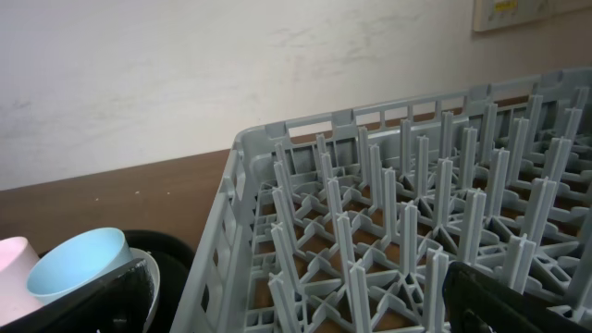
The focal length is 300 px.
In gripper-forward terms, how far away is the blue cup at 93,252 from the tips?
Around 6.0 in.
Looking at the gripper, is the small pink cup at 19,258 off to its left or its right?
Left.
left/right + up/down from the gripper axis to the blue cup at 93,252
Left: 7.6 in, then down: 4.9 in.
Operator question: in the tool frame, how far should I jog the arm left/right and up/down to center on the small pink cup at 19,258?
Left: 9.7 in, then down: 4.5 in.
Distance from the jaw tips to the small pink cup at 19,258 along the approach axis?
Around 5.3 in.
